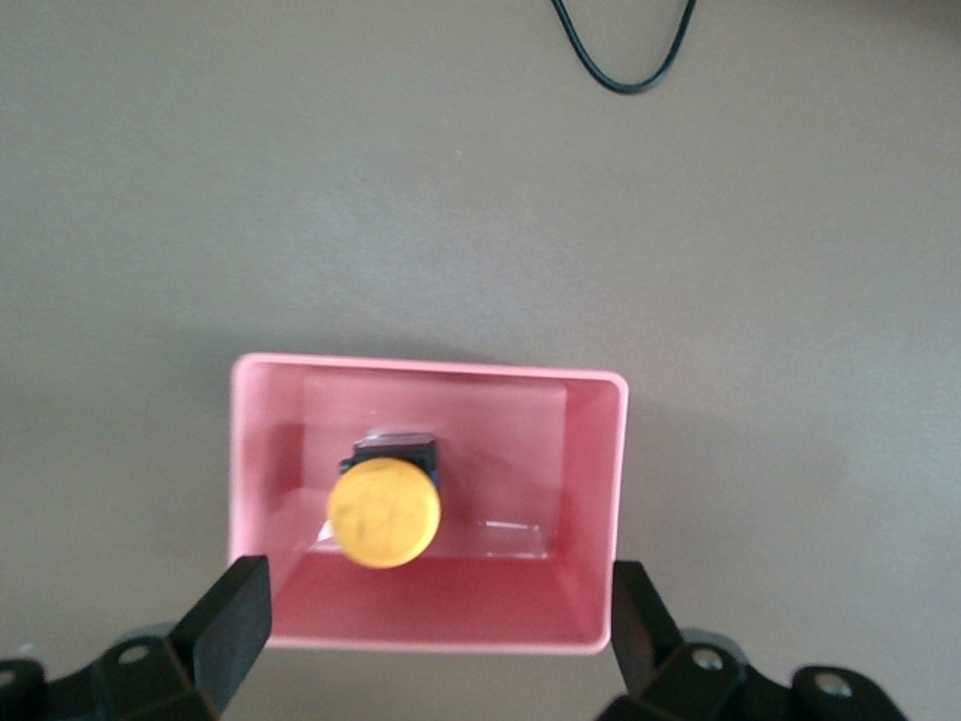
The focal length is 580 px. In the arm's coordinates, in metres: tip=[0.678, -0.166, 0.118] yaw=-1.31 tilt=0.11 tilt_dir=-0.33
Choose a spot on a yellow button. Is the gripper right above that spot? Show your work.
Yellow button: at (385, 502)
Going straight down, the gripper lands at: (445, 477)
Offset right in the picture ~ -0.021 m
Offset up in the picture ~ 0.010 m (measured in the arm's xy plane; from this camera angle, the point appears below the landing spot)
Picture right, in the arm's axes = (cos(yaw), sin(yaw)) = (cos(-1.31), sin(-1.31)) = (0.258, -0.966)
Picture up, in the arm's axes = (-sin(yaw), cos(yaw)) = (0.966, 0.258)
Move = offset right * picture right + offset up * picture up = -0.021 * (0.258, -0.966) + 0.010 * (0.966, 0.258) = (0.004, 0.023) m
New position = tip + move = (0.678, -0.166) + (0.004, 0.023) = (0.682, -0.143) m
Length of the move = sqrt(0.004**2 + 0.023**2) = 0.023 m
Lined up (within 0.02 m)? 0.023 >= 0.02, so no
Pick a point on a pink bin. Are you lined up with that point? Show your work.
Pink bin: at (512, 577)
Going straight down, the gripper lands at: (445, 477)
Offset right in the picture ~ 0.032 m
Offset up in the picture ~ -0.047 m
Picture right, in the arm's axes = (cos(yaw), sin(yaw)) = (cos(-1.31), sin(-1.31)) = (0.258, -0.966)
Picture up, in the arm's axes = (-sin(yaw), cos(yaw)) = (0.966, 0.258)
Move = offset right * picture right + offset up * picture up = 0.032 * (0.258, -0.966) + (-0.047) * (0.966, 0.258) = (-0.037, -0.043) m
New position = tip + move = (0.678, -0.166) + (-0.037, -0.043) = (0.641, -0.209) m
Length of the move = sqrt((-0.037)**2 + (-0.043)**2) = 0.057 m
Lined up (within 0.02 m)? 0.057 >= 0.02, so no
